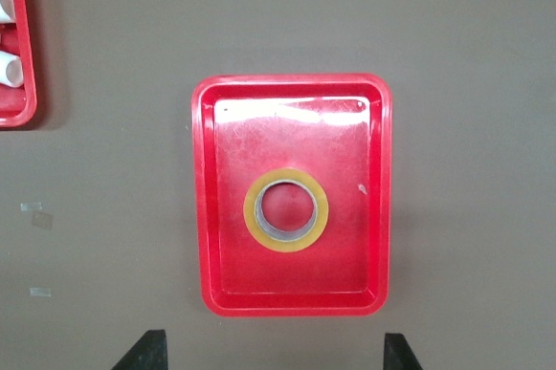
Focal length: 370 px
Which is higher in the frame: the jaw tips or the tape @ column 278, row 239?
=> The tape @ column 278, row 239
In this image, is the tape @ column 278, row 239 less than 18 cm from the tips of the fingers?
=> No
